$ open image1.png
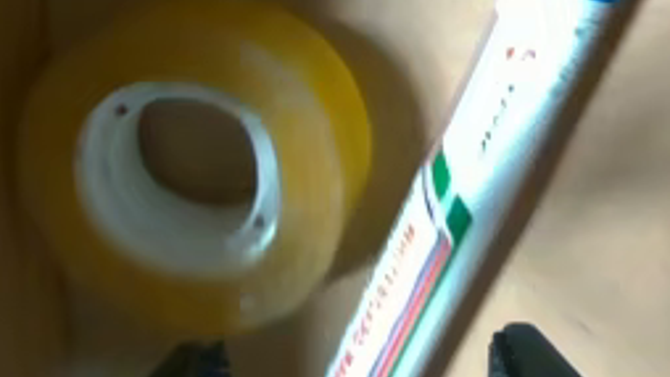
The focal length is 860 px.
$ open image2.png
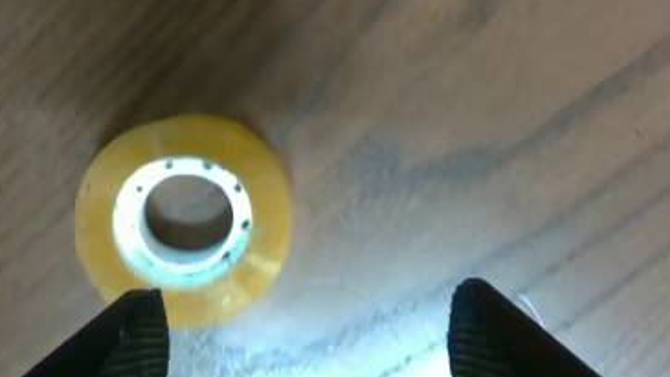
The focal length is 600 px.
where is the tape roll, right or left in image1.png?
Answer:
Left
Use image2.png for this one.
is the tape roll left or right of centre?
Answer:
Left
